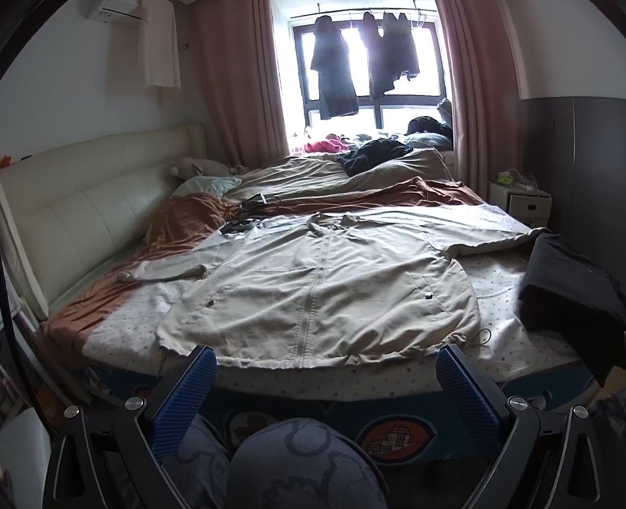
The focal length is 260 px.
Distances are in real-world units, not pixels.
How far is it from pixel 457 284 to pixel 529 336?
0.186 m

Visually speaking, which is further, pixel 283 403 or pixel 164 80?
pixel 164 80

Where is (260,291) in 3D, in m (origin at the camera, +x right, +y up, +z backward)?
(-0.114, -0.079, -0.559)

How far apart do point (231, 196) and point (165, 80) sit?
102.0 cm

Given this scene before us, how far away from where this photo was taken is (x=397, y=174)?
4.292ft

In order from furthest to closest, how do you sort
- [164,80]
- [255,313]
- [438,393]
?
[164,80], [255,313], [438,393]

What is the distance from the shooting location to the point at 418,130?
1998 millimetres

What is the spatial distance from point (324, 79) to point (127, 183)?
173.1cm

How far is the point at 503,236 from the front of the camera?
2.253 feet

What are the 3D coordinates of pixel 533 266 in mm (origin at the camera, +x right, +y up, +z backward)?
(434, -15, -382)

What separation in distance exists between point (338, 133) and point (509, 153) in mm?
1701

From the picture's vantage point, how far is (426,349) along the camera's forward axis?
336mm

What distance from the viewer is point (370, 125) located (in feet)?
8.382

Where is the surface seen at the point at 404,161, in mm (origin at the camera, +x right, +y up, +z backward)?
(523, 550, -1397)

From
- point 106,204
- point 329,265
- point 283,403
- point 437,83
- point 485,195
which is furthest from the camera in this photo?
point 437,83

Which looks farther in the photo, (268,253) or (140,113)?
(140,113)

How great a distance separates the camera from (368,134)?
2.255 metres

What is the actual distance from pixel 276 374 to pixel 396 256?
0.436m

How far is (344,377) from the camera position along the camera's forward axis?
34.4cm

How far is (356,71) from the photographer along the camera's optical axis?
7.247 feet

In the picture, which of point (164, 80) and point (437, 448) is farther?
point (164, 80)

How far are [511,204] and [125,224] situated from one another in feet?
7.431

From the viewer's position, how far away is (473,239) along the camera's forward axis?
2.290ft
